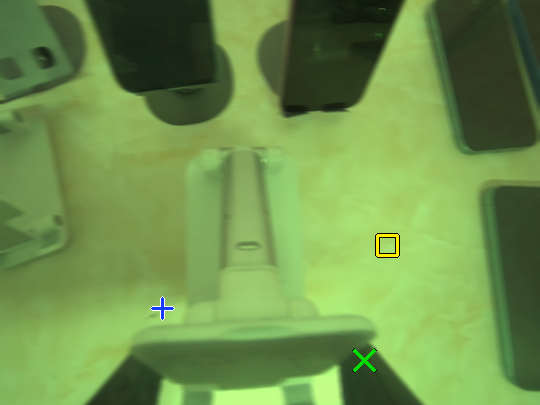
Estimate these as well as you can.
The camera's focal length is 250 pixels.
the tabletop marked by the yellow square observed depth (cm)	21.9
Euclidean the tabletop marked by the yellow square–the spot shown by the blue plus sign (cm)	18.9
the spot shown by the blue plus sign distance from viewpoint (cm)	19.2
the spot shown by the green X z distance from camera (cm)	7.8
